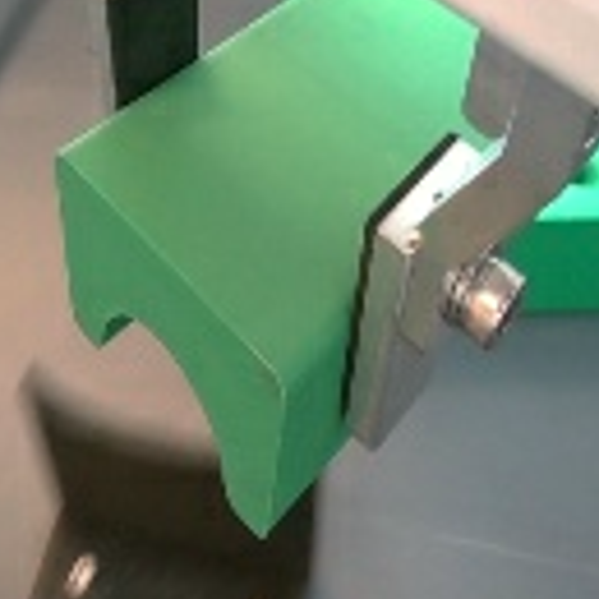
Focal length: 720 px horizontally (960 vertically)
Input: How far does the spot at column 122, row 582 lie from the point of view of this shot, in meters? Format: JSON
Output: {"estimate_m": 0.300}
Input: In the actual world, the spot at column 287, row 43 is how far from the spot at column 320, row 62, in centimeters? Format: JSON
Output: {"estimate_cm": 0.9}
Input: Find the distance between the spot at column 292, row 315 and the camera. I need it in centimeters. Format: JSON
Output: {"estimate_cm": 12.5}
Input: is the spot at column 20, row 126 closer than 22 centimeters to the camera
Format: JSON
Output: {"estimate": false}
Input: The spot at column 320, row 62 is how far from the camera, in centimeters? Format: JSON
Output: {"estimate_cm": 16.6}
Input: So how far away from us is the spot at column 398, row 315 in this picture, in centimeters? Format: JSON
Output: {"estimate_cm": 11.8}
